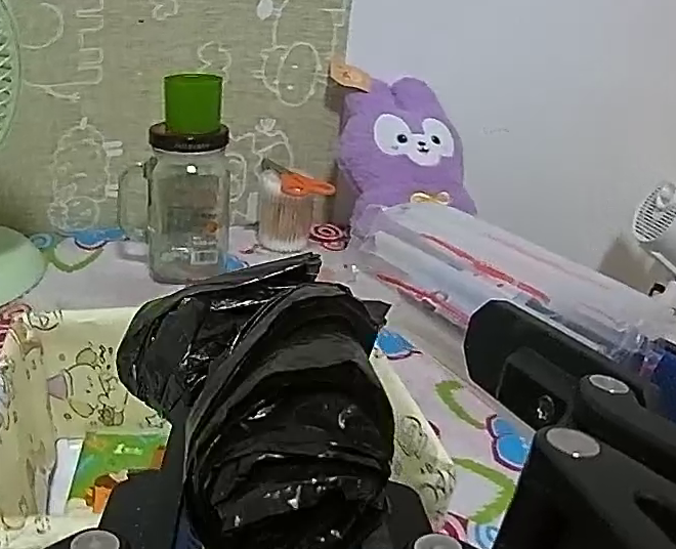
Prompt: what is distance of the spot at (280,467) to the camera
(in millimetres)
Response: 78

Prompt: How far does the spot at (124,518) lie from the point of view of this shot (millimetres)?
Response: 81

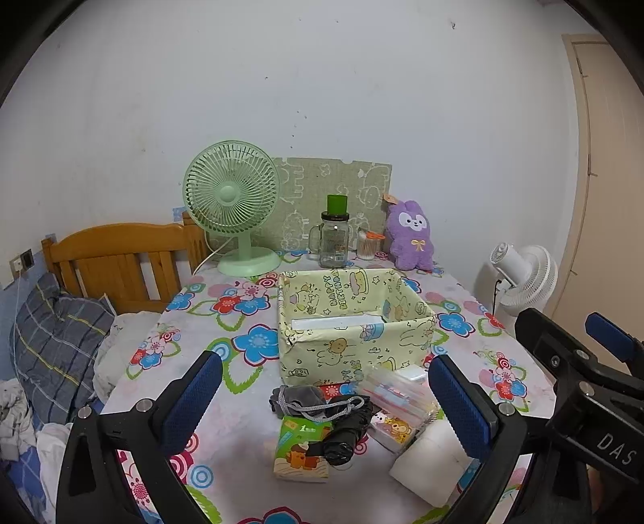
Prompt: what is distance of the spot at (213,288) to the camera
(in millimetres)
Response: 520

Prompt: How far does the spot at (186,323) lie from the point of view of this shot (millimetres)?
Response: 400

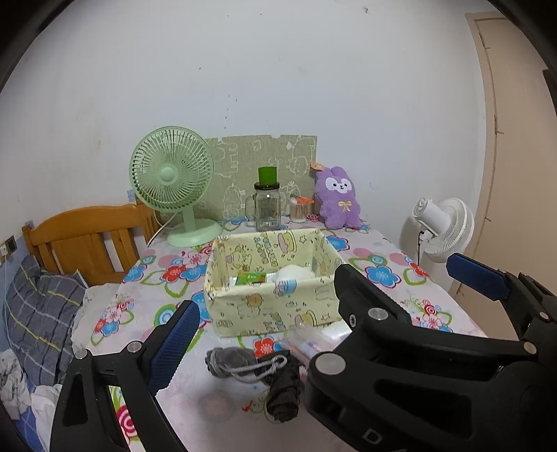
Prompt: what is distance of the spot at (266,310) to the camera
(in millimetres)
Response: 267

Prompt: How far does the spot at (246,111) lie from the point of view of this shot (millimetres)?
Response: 577

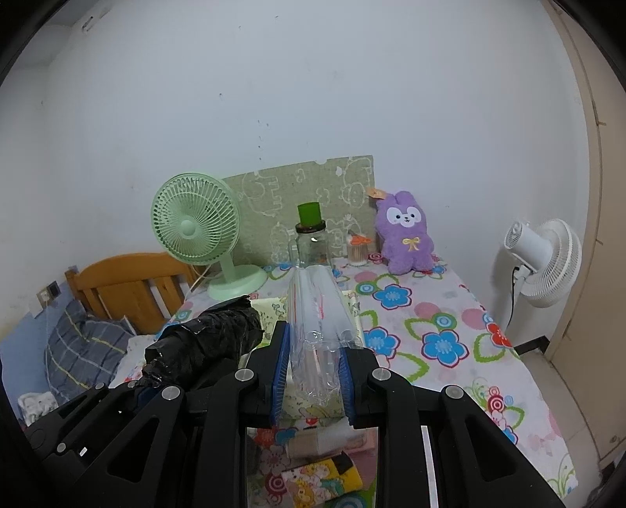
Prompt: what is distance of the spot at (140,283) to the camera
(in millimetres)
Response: 758

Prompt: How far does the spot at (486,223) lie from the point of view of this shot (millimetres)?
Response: 622

